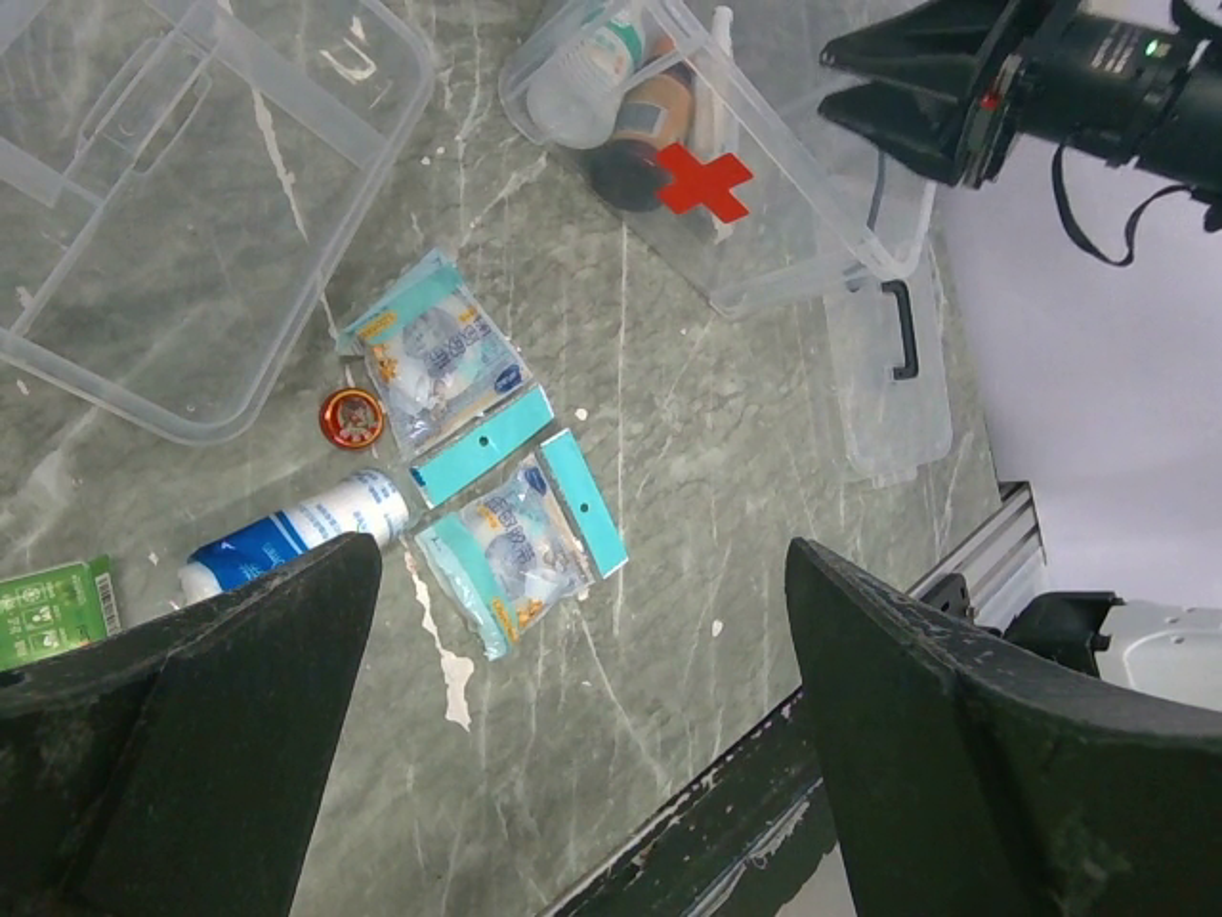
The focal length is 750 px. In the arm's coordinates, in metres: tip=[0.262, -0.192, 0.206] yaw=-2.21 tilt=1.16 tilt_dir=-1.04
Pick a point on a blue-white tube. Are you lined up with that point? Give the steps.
Blue-white tube: pixel (289, 537)
Going straight down, the gripper lands at: (295, 561)
Offset right in the picture ≈ -0.012 m
Offset up in the picture ≈ 0.008 m
Picture right, in the arm's axes = (cos(yaw), sin(yaw)) = (cos(-2.21), sin(-2.21)) = (-0.597, -0.803)
Picture up, in the arm's axes = (-sin(yaw), cos(yaw)) = (0.803, -0.597)
Move = offset right × picture right + offset up × picture up = -0.012 × (-0.597, -0.803) + 0.008 × (0.803, -0.597) = (0.014, 0.005) m
Goal = tip + move = (0.262, -0.192) + (0.014, 0.005) = (0.276, -0.187) m
Length of the move = √(0.014² + 0.005²) = 0.015 m
Lined up (within 0.02 m)? 0.015 < 0.02, so yes
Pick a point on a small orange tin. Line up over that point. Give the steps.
Small orange tin: pixel (354, 413)
Going straight down, the gripper lands at: (295, 561)
Offset right in the picture ≈ 0.018 m
Offset up in the picture ≈ 0.062 m
Picture right, in the arm's axes = (cos(yaw), sin(yaw)) = (cos(-2.21), sin(-2.21)) = (-0.597, -0.803)
Picture up, in the arm's axes = (-sin(yaw), cos(yaw)) = (0.803, -0.597)
Move = offset right × picture right + offset up × picture up = 0.018 × (-0.597, -0.803) + 0.062 × (0.803, -0.597) = (0.039, -0.051) m
Goal = tip + move = (0.262, -0.192) + (0.039, -0.051) = (0.301, -0.243) m
Length of the move = √(0.039² + (-0.051)²) = 0.064 m
Already lined up (within 0.02 m)? 0.064 ≥ 0.02, so no
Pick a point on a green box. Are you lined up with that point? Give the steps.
Green box: pixel (48, 608)
Going straight down, the gripper lands at: (295, 561)
Offset right in the picture ≈ -0.081 m
Offset up in the picture ≈ -0.015 m
Picture right, in the arm's axes = (cos(yaw), sin(yaw)) = (cos(-2.21), sin(-2.21)) = (-0.597, -0.803)
Picture up, in the arm's axes = (-sin(yaw), cos(yaw)) = (0.803, -0.597)
Move = offset right × picture right + offset up × picture up = -0.081 × (-0.597, -0.803) + (-0.015) × (0.803, -0.597) = (0.036, 0.074) m
Goal = tip + move = (0.262, -0.192) + (0.036, 0.074) = (0.298, -0.118) m
Length of the move = √(0.036² + 0.074²) = 0.082 m
Lined up (within 0.02 m)? 0.082 ≥ 0.02, so no
